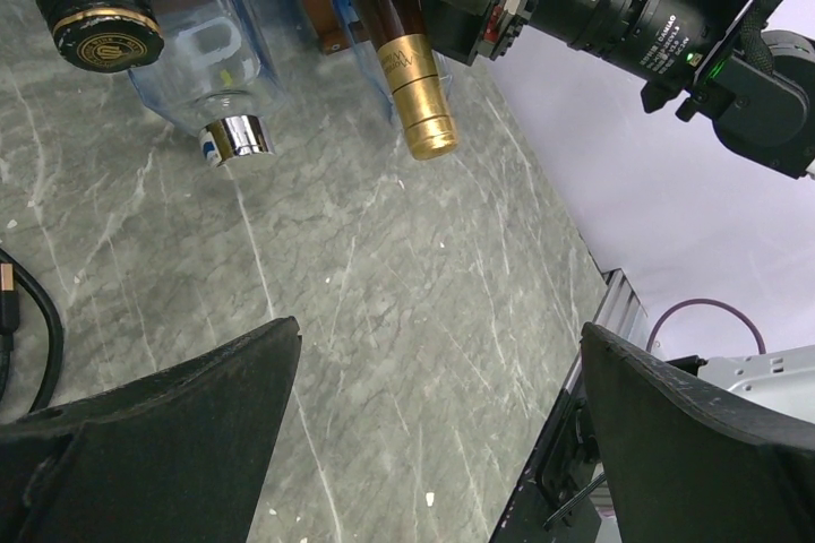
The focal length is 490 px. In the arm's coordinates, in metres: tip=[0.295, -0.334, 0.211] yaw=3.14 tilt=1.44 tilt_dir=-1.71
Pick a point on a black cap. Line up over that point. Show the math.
Black cap: at (108, 39)
Spot straight below the gripper: (199, 421)
Error right in the image ≈ -0.103 m
Error up in the image ≈ 0.073 m
Image right, in the arm's axes = (cos(yaw), sin(yaw)) = (cos(3.14), sin(3.14)) = (-1.000, 0.002)
Image up, in the arm's axes = (-sin(yaw), cos(yaw)) = (-0.002, -1.000)
Move = error right × image right + error up × image up = -0.103 × (-1.000, 0.002) + 0.073 × (-0.002, -1.000) = (0.103, -0.073) m
New position = tip + move = (0.295, -0.334) + (0.103, -0.073) = (0.398, -0.407) m
Distance to move = √(0.103² + (-0.073)²) = 0.126 m
Lined up before the move (within 0.02 m)? 0.126 ≥ 0.02, so no
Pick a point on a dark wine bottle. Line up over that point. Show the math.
Dark wine bottle: at (421, 82)
Spot straight below the gripper: (199, 421)
Error right in the image ≈ 0.020 m
Error up in the image ≈ 0.163 m
Image right, in the arm's axes = (cos(yaw), sin(yaw)) = (cos(3.14), sin(3.14)) = (-1.000, 0.002)
Image up, in the arm's axes = (-sin(yaw), cos(yaw)) = (-0.002, -1.000)
Move = error right × image right + error up × image up = 0.020 × (-1.000, 0.002) + 0.163 × (-0.002, -1.000) = (-0.020, -0.163) m
New position = tip + move = (0.295, -0.334) + (-0.020, -0.163) = (0.275, -0.497) m
Distance to move = √((-0.020)² + (-0.163)²) = 0.164 m
Lined up before the move (within 0.02 m)? 0.164 ≥ 0.02, so no
